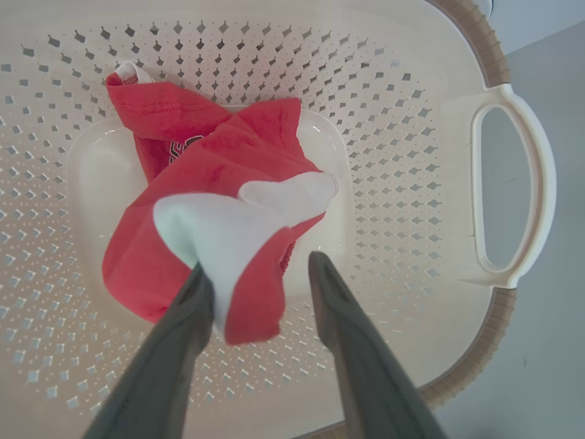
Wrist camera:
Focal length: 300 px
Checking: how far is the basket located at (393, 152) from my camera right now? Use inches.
Approximately 7.7 in.
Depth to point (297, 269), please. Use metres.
Around 0.264 m.
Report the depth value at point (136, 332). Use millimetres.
That's 221 mm.
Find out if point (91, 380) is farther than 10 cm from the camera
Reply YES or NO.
YES
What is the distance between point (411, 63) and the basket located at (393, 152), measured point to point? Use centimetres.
5.4 cm
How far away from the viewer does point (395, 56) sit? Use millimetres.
Roughly 162 mm.
